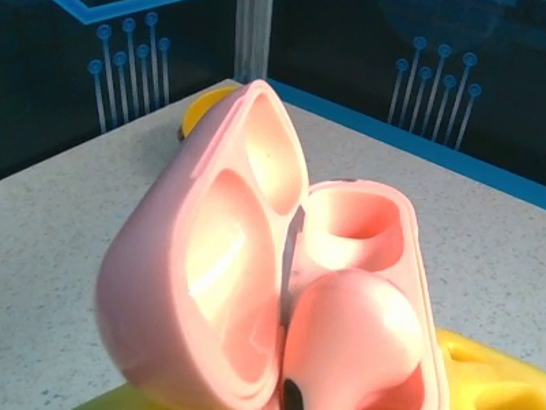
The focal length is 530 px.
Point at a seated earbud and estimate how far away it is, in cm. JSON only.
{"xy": [354, 337], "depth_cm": 5.3}
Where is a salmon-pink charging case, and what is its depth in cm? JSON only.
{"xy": [199, 273], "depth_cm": 5.4}
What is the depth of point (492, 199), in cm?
66.3
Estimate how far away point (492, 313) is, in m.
0.50
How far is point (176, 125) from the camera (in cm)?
70.7
